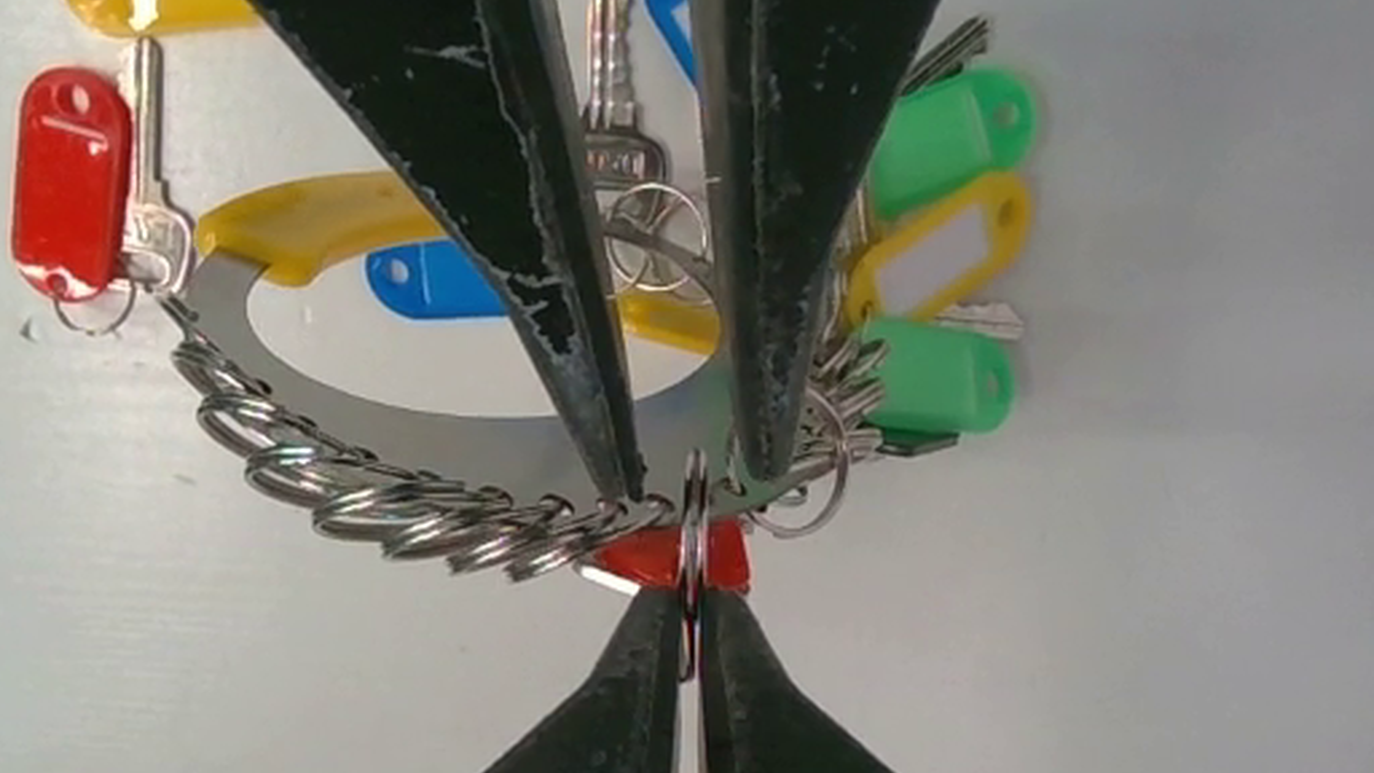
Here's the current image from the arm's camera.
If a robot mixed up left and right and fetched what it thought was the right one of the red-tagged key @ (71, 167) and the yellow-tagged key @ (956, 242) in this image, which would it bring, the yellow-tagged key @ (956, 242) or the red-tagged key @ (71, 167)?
the red-tagged key

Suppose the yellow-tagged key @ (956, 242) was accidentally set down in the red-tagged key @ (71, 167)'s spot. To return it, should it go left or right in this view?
right

